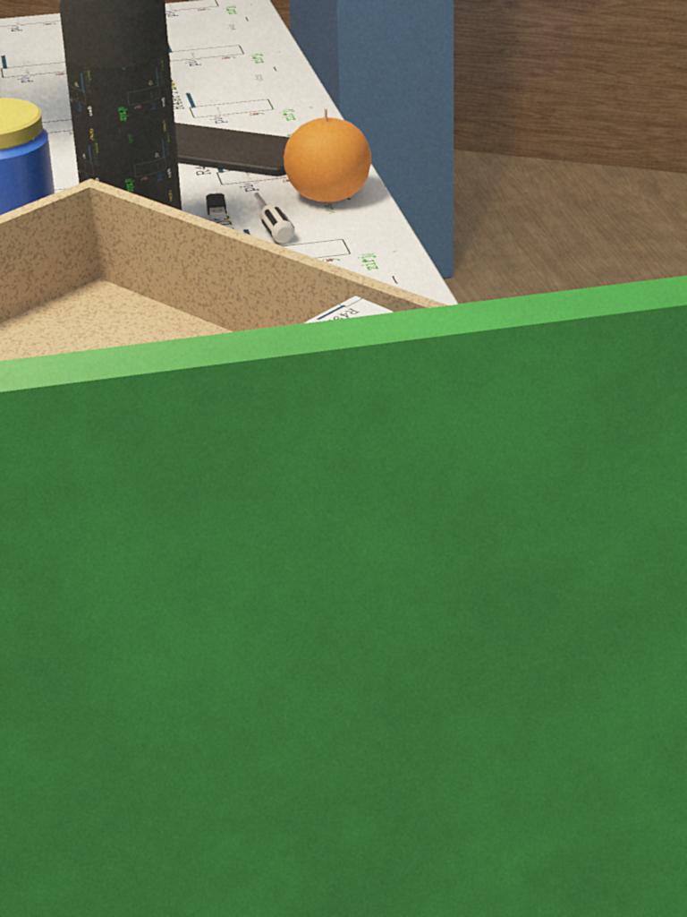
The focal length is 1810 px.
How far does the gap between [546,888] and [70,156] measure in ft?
3.31

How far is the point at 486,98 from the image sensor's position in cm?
387.7

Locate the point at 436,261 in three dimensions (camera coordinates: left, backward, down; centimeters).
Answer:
(-17.3, -337.7, -36.8)

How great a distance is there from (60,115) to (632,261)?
1.98m

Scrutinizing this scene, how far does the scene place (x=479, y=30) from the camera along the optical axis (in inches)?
149.87

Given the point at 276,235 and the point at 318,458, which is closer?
the point at 318,458

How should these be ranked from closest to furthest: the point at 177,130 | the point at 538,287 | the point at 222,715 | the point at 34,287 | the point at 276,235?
the point at 222,715 < the point at 34,287 < the point at 276,235 < the point at 177,130 < the point at 538,287

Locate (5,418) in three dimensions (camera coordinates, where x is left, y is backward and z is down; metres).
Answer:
(0.101, -0.542, -0.012)

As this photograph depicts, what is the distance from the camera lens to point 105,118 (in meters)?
1.30

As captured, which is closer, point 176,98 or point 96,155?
point 96,155

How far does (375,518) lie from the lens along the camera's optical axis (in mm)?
588

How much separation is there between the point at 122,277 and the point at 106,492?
76.8 cm

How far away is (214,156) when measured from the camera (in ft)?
4.98

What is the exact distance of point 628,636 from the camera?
63.7 cm

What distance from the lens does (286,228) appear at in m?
1.37

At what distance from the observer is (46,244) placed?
128.1 centimetres

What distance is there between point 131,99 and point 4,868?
781 millimetres

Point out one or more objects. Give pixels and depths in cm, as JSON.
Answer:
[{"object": "screwdriver", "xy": [275, 221], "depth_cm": 137.4}]
